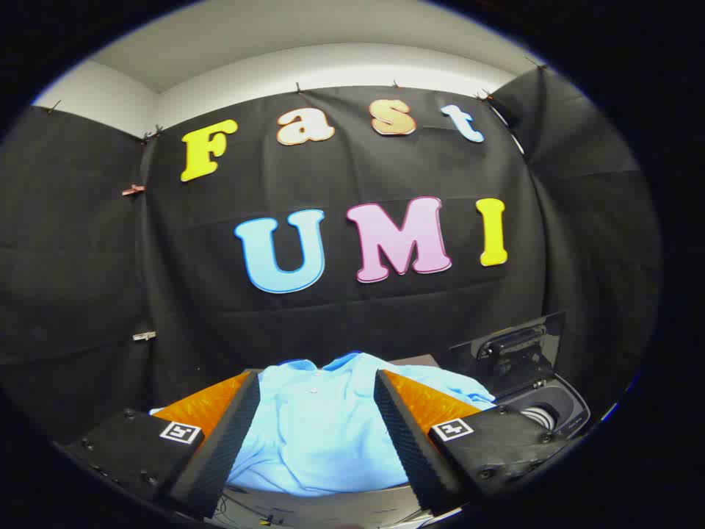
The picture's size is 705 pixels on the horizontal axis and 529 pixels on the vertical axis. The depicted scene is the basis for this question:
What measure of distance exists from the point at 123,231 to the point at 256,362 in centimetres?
88.3

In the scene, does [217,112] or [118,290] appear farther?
[217,112]

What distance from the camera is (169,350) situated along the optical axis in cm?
73.3

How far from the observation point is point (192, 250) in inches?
31.29

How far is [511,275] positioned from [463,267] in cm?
27.1

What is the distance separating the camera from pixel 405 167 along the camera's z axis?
871 millimetres

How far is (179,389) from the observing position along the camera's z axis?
2.391ft

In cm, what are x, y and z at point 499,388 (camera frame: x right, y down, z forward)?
(37.3, 32.9, 42.6)

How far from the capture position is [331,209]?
2.773ft

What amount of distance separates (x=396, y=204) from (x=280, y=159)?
494 mm

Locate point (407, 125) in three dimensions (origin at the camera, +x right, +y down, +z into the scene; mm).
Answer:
(269, -703, 880)

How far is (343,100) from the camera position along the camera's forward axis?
2.825 ft

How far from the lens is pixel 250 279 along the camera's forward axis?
0.814m

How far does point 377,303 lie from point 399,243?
25.9cm

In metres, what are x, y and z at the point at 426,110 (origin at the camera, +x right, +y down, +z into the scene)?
(0.394, -0.849, 0.894)

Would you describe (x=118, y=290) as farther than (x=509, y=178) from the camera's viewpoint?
No

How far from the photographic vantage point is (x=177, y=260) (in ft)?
2.582

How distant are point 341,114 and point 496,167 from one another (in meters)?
0.760

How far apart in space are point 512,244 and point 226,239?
1186 mm

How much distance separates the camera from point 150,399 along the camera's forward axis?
576 millimetres
